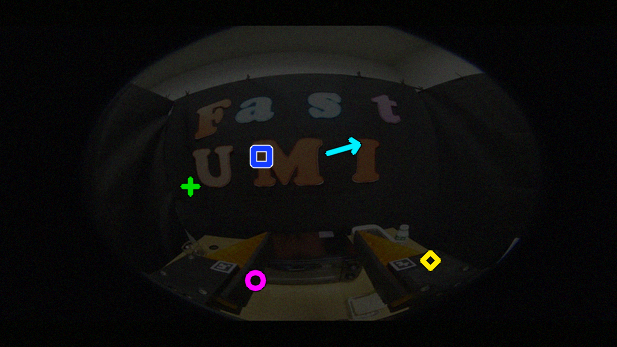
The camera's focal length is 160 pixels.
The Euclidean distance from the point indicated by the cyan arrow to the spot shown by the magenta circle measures 811 millimetres.
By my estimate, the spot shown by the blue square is 759 millimetres from the camera.
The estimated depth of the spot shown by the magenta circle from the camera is 85 millimetres.
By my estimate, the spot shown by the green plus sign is 751 millimetres from the camera.
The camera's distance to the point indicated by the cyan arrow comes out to 786 millimetres.
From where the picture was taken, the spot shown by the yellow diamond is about 63 millimetres away.
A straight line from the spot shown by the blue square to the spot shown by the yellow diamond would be 794 millimetres long.
